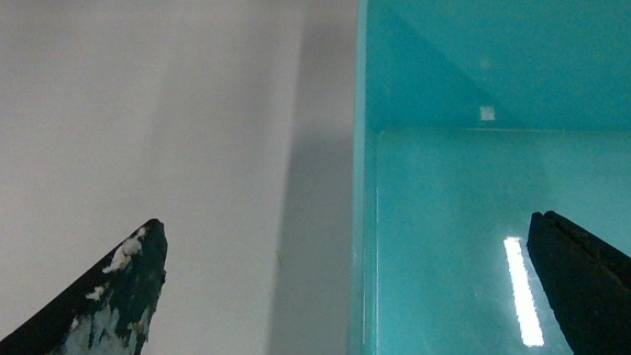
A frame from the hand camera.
from the fingertips, is the turquoise bin under 30 cm away
Return JSON.
Answer: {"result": true}
